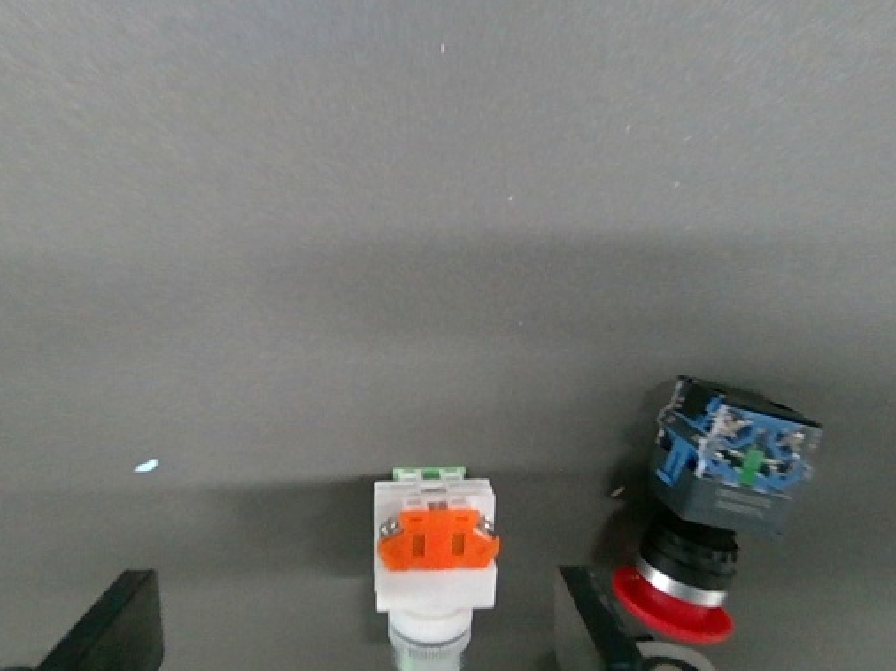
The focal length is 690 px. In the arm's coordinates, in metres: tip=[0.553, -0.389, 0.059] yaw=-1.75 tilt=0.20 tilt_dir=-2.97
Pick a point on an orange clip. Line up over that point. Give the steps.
Orange clip: pixel (438, 540)
Spot straight below the gripper: (358, 491)
Gap right in the image ≈ 0.023 m
Gap up in the image ≈ -0.002 m
Image right, in the arm's axes = (cos(yaw), sin(yaw)) = (cos(-1.75), sin(-1.75)) = (-0.178, -0.984)
Image up, in the arm's axes = (-sin(yaw), cos(yaw)) = (0.984, -0.178)
Move = gap right × image right + gap up × image up = 0.023 × (-0.178, -0.984) + (-0.002) × (0.984, -0.178) = (-0.006, -0.022) m
Goal = tip + move = (0.553, -0.389) + (-0.006, -0.022) = (0.547, -0.411) m
Length of the move = √((-0.006)² + (-0.022)²) = 0.023 m
Lined up before moving (within 0.02 m)? 0.023 ≥ 0.02, so no
